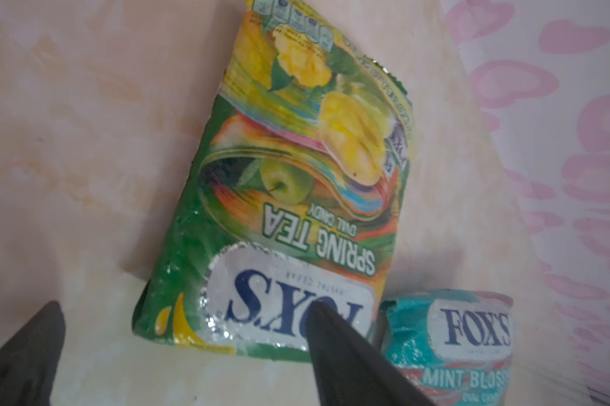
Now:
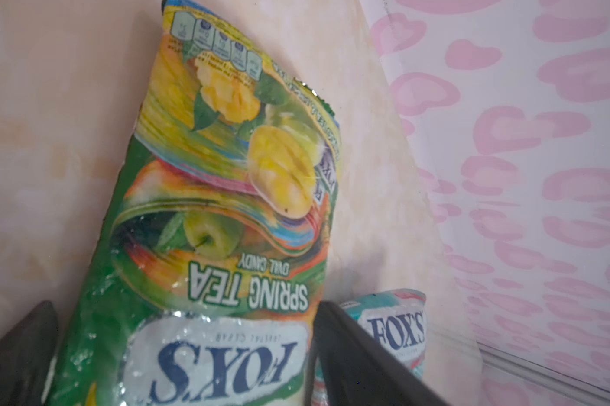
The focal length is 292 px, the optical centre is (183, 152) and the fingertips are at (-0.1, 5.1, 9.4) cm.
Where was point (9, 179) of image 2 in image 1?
[124, 127]
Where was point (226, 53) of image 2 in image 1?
[301, 26]
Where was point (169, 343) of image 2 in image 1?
[245, 270]
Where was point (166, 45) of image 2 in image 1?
[248, 19]
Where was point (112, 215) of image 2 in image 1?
[200, 157]
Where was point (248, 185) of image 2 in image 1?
[319, 143]
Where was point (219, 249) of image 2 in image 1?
[291, 196]
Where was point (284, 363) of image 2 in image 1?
[350, 322]
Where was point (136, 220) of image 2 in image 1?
[220, 163]
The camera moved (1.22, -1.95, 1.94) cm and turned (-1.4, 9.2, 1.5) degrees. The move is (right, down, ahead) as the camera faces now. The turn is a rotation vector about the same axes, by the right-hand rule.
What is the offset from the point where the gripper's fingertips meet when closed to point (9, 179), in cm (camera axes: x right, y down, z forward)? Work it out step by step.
In image 1: (124, 127)
Lens distortion: small
Corrected for the turn = (124, 127) rotated by (1.4, -9.2, -1.5) degrees = (72, 121)
Shift in x = 72 - 9 = 63 px
Pixels from centre = 72 - 183 = -111 px
Depth = (focal length * move right - pixels from centre * move ahead) / shift = (292 * 1.22 - (-111) * 1.94) / 63 = (356.24 - (-215.34)) / 63 = 571.58 / 63 = 9.1 cm
Right of the camera = (x - centre x) * depth / focal length = (9 - 183) * 9.1 / 292 = -5.4 cm
Down from the camera = (y - centre y) * depth / focal length = (179 - 152) * 9.1 / 292 = 0.8 cm
From the fingertips = (right, down, depth) - fingertips = (-5.4, 0.8, 9.1) - (-0.1, 5.1, 9.4) = (-5.3, -4.3, -0.3) cm
Between the fingers? no
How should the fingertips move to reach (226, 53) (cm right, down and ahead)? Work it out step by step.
In image 1: (301, 26)
Lens distortion: small, but non-square pixels can throw off triangulation
Depth by eye: about 11.5 cm
Right of the camera: about 1.7 cm
Down from the camera: about -3.7 cm
From the fingertips = (right, down, depth) - fingertips = (1.7, -3.7, 11.5) - (-0.1, 5.1, 9.4) = (1.8, -8.8, 2.1) cm
Between the fingers? no
